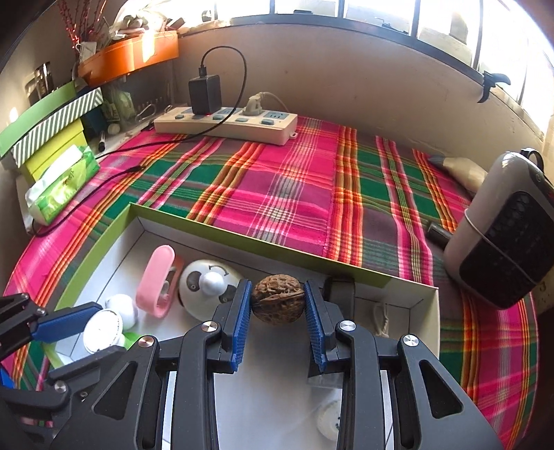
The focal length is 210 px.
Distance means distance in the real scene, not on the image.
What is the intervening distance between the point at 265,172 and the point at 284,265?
0.129 meters

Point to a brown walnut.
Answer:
[279, 299]

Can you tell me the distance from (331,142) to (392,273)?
0.723ft

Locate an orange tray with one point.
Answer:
(128, 55)

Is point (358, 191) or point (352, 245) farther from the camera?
point (358, 191)

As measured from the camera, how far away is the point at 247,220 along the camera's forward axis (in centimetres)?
18.5

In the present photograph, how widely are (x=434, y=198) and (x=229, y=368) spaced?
298 millimetres

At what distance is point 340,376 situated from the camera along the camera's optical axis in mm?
84

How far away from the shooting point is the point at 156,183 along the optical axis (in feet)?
0.728

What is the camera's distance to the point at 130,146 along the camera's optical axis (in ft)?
0.990

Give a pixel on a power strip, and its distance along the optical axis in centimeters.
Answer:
(226, 126), 28.2 centimeters

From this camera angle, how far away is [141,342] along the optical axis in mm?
62

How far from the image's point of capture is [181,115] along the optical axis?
302 millimetres

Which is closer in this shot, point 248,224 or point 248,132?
point 248,224

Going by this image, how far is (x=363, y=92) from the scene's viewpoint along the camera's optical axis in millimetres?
313

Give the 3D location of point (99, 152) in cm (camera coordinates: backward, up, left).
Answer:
(-29.8, 16.1, 35.4)

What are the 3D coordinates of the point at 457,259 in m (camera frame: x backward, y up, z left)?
(-0.131, -0.023, -0.155)

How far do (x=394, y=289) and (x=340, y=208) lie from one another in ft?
0.338

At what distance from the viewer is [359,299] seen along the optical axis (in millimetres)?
137

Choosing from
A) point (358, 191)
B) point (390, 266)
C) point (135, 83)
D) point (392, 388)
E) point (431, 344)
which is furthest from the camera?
point (135, 83)
